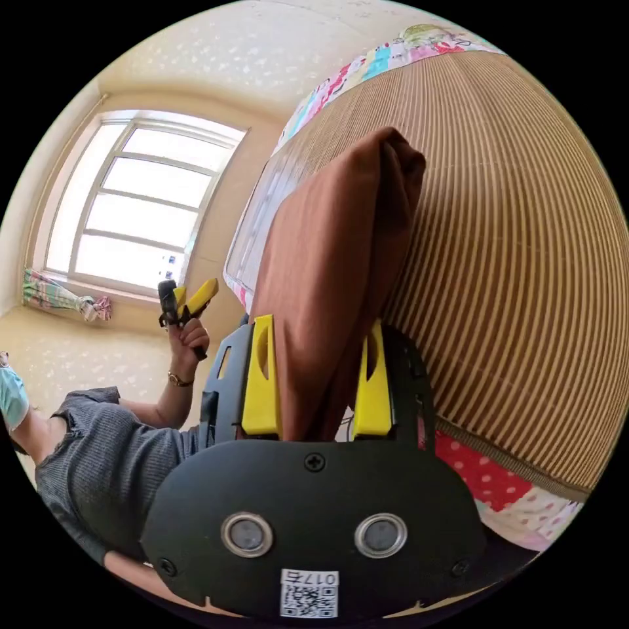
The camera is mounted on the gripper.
### Give me the depth of the spot at pixel (211, 189). Use a full sentence.
The spot at pixel (211, 189) has a depth from the camera of 44.1 inches.

### Give me the depth of the spot at pixel (202, 171). Use a full sentence.
The spot at pixel (202, 171) has a depth from the camera of 41.9 inches.

### Give me the depth of the spot at pixel (205, 177). Use a full sentence.
The spot at pixel (205, 177) has a depth from the camera of 43.4 inches.

### Give me the depth of the spot at pixel (164, 248). Use a full sentence.
The spot at pixel (164, 248) has a depth from the camera of 44.7 inches.

### Give me the depth of the spot at pixel (188, 236). Use a full sentence.
The spot at pixel (188, 236) has a depth from the camera of 47.7 inches.

